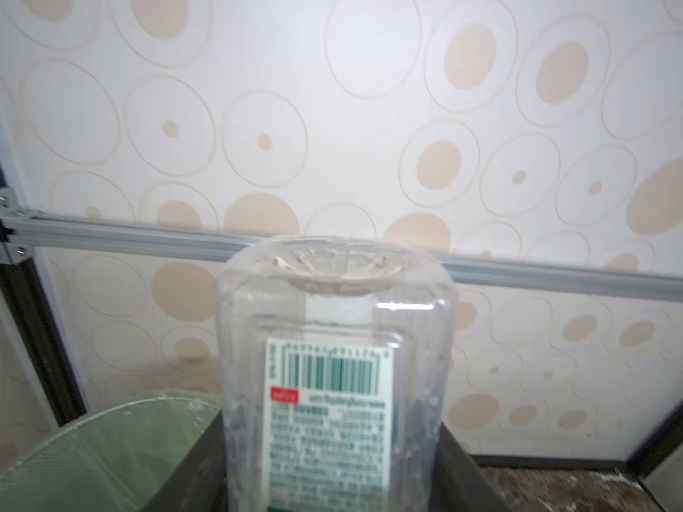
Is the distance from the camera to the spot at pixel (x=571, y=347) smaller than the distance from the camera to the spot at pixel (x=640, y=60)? Nope.
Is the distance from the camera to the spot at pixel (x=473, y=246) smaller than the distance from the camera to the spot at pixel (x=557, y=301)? Yep.
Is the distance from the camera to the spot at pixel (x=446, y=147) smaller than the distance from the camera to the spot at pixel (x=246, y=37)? Nope.
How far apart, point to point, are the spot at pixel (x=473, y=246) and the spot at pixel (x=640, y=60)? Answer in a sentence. I'd say 0.263 metres.
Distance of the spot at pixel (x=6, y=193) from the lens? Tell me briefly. 0.331 metres.
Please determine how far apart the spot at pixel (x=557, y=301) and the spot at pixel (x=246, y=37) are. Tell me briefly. Estimated: 0.588 metres.
